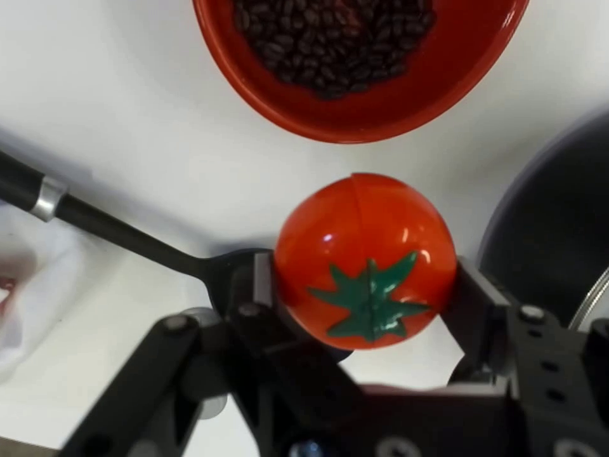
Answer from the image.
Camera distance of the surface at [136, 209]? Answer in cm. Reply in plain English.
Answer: Seen from the camera, the surface at [136, 209] lies at a depth of 29.1 centimeters.
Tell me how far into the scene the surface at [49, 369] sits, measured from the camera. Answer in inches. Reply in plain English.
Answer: The depth of the surface at [49, 369] is 12.9 inches.
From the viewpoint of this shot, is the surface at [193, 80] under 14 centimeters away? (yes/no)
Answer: No
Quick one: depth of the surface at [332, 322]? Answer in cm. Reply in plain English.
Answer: The distance between the lens and the surface at [332, 322] is 15.3 centimeters.
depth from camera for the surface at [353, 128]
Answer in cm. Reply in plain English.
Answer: From the lens, the surface at [353, 128] is about 24.7 centimeters away.
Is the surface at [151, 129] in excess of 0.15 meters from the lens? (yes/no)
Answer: Yes
